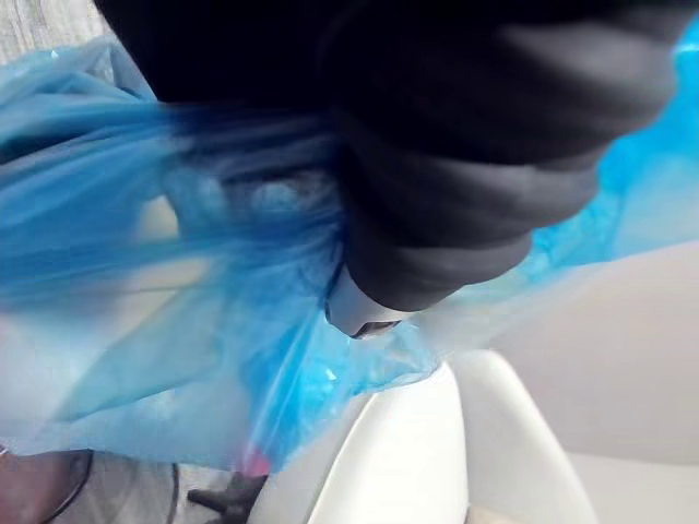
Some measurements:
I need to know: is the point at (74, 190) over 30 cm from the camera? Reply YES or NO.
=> NO
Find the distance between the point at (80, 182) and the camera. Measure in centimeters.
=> 11.8
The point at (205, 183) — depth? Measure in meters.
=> 0.111
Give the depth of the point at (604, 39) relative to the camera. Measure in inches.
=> 1.5
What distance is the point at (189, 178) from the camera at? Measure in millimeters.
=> 113
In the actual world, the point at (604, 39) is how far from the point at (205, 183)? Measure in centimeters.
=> 10.8
